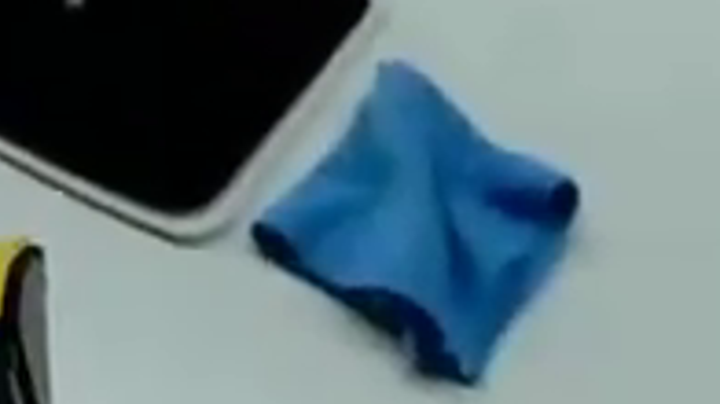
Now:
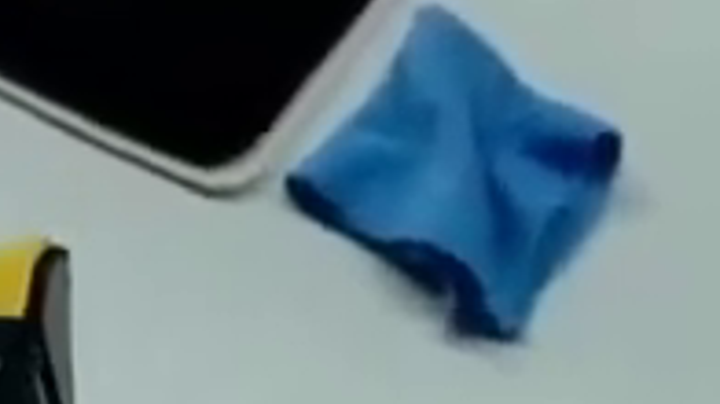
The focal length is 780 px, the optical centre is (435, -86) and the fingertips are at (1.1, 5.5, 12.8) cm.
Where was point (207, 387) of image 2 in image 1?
out of view
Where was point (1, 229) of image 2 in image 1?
out of view
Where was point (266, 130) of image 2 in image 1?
[230, 179]
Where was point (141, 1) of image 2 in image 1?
[105, 50]
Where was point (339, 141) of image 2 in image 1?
[302, 190]
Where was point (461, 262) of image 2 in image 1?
[421, 309]
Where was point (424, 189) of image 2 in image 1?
[385, 237]
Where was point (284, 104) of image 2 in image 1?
[248, 154]
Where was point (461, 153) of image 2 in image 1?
[422, 203]
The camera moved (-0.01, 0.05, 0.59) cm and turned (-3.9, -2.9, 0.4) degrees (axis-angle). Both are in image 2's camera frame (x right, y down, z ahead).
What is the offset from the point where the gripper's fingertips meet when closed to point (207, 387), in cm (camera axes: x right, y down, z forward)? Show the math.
Match in image 1: out of view, so can't triangulate
Depth by eye ≈ 17.6 cm
Right of the camera ≈ -6.2 cm
Down from the camera ≈ 12.8 cm
Offset = (right, down, depth) - fingertips = (-6.2, 12.8, 17.6) - (1.1, 5.5, 12.8) = (-7.3, 7.3, 4.8) cm
Between the fingers? no
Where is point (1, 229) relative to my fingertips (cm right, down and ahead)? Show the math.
Match in image 1: out of view, so can't triangulate
Depth by eye ≈ 21.5 cm
Right of the camera ≈ -14.5 cm
Down from the camera ≈ 10.5 cm
Offset = (right, down, depth) - fingertips = (-14.5, 10.5, 21.5) - (1.1, 5.5, 12.8) = (-15.6, 5.0, 8.7) cm
Between the fingers? no
